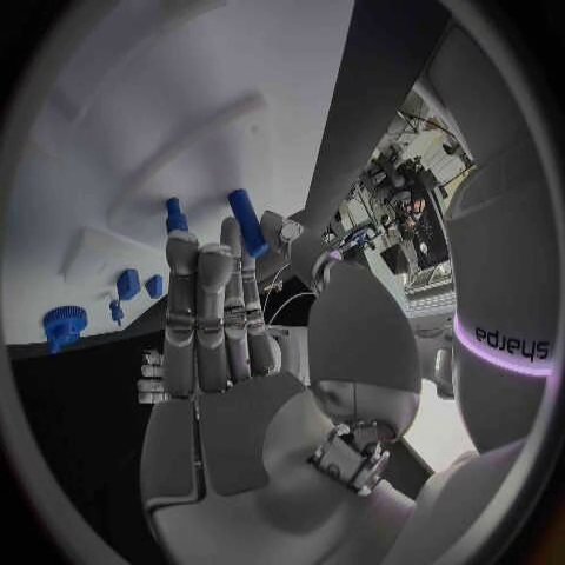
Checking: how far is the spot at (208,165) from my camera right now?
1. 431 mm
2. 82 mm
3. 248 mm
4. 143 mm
2
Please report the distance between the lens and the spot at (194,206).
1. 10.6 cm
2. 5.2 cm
1
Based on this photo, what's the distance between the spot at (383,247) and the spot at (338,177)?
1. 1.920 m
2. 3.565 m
2
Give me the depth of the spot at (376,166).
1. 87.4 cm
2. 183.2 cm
2
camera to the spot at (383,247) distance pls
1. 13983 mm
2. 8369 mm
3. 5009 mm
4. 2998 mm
4
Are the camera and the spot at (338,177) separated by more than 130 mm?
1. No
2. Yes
2
